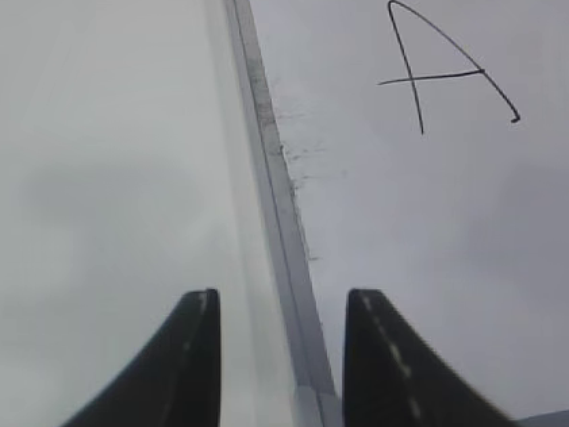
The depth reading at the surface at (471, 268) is 34.5 cm.
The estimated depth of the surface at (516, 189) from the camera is 37.0 cm.
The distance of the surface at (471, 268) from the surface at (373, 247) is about 5.0 cm.
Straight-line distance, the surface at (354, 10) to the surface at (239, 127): 12.7 cm.
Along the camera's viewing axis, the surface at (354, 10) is 46.0 cm out.
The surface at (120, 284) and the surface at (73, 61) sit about 18.2 cm from each other.
